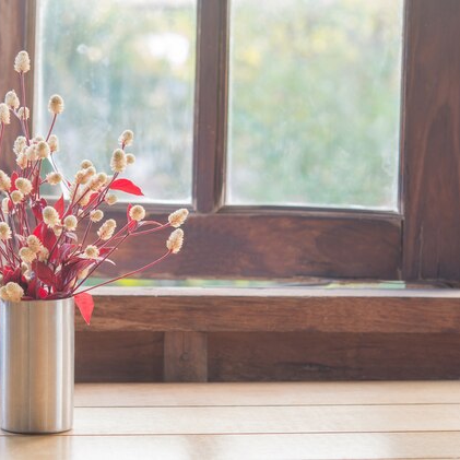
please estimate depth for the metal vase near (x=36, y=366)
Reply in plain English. Somewhere near 1.34 m.
